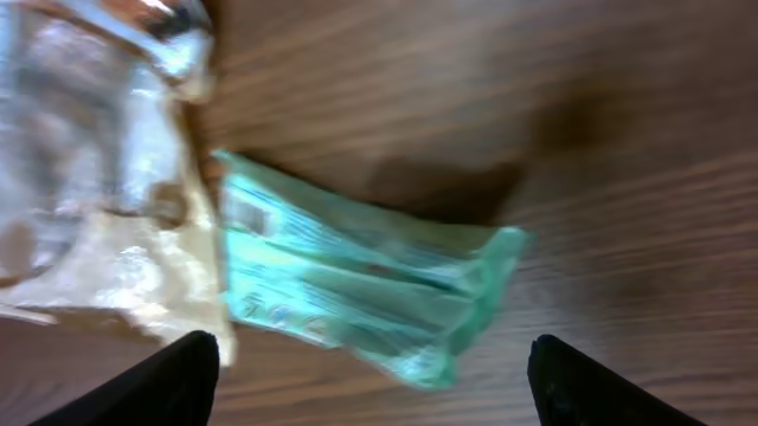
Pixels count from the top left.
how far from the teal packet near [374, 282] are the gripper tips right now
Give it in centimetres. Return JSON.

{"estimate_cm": 4.6}

